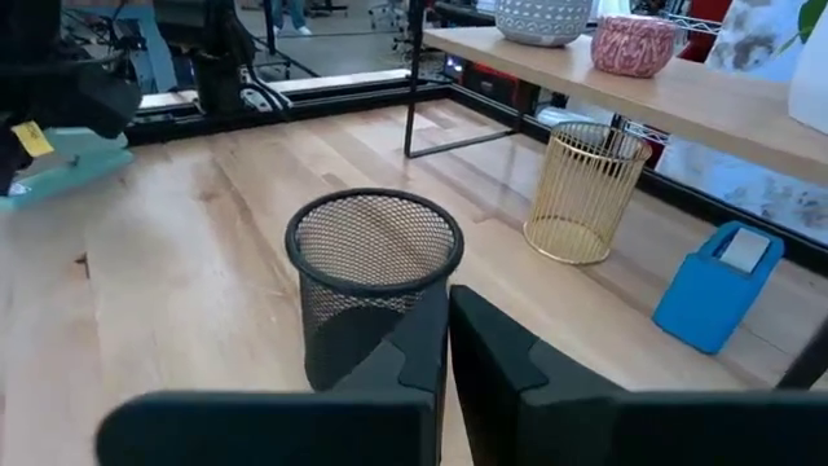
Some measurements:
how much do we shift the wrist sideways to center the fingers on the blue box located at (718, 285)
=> Right by 7.6 inches
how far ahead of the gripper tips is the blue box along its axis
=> Approx. 5.9 inches
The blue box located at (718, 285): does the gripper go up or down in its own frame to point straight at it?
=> Down
